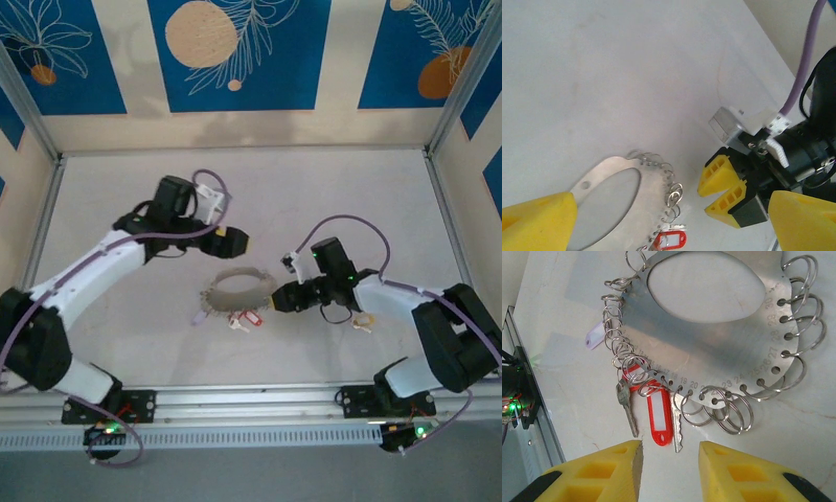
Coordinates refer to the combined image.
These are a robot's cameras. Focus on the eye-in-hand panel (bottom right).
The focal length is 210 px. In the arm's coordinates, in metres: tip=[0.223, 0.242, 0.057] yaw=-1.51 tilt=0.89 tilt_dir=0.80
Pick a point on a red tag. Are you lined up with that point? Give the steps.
Red tag: at (659, 418)
Where the gripper would land, going straight down: (717, 438)
Error right in the image ~ -0.046 m
Error up in the image ~ 0.011 m
Image right, in the arm's axes = (cos(yaw), sin(yaw)) = (cos(-1.51), sin(-1.51)) = (0.061, -0.998)
Image up, in the arm's axes = (-sin(yaw), cos(yaw)) = (0.998, 0.061)
Move = error right * image right + error up * image up = -0.046 * (0.061, -0.998) + 0.011 * (0.998, 0.061) = (0.008, 0.047) m
Goal = tip + move = (0.223, 0.242) + (0.008, 0.047) = (0.231, 0.289) m
Distance to move = sqrt(0.008**2 + 0.047**2) = 0.048 m
Lined up (within 0.02 m)? 0.048 >= 0.02, so no
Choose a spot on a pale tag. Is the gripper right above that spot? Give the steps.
Pale tag: at (596, 336)
Where the gripper would land, going straight down: (717, 438)
Error right in the image ~ -0.145 m
Error up in the image ~ 0.098 m
Image right, in the arm's axes = (cos(yaw), sin(yaw)) = (cos(-1.51), sin(-1.51)) = (0.061, -0.998)
Image up, in the arm's axes = (-sin(yaw), cos(yaw)) = (0.998, 0.061)
Move = error right * image right + error up * image up = -0.145 * (0.061, -0.998) + 0.098 * (0.998, 0.061) = (0.089, 0.151) m
Goal = tip + move = (0.223, 0.242) + (0.089, 0.151) = (0.312, 0.393) m
Distance to move = sqrt(0.089**2 + 0.151**2) = 0.175 m
Lined up (within 0.02 m)? 0.175 >= 0.02, so no
